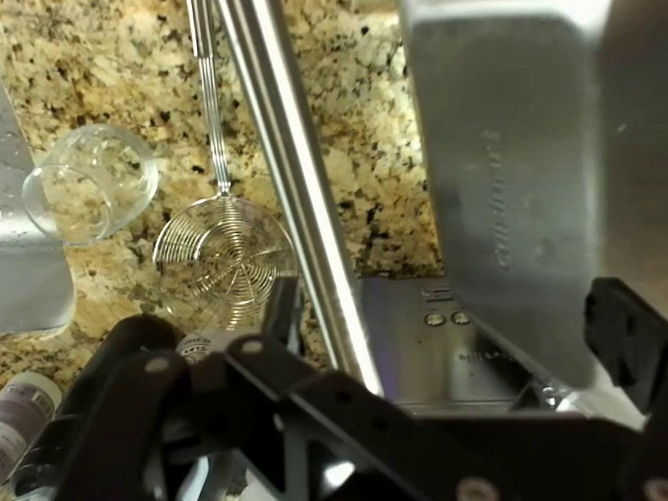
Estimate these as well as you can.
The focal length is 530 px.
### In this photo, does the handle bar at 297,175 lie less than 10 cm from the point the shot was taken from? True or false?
false

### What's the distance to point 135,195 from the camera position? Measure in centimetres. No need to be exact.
The camera sees point 135,195 at a depth of 47 cm.

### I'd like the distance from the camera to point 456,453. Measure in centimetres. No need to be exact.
Measured from the camera, point 456,453 is 8 cm away.

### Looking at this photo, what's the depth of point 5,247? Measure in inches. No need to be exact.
Point 5,247 appears at a camera distance of 32 in.

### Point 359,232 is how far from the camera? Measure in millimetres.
Point 359,232 is at a depth of 524 mm.

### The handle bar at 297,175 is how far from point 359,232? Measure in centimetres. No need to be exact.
As the crow flies, point 359,232 to the handle bar at 297,175 is 36 cm.

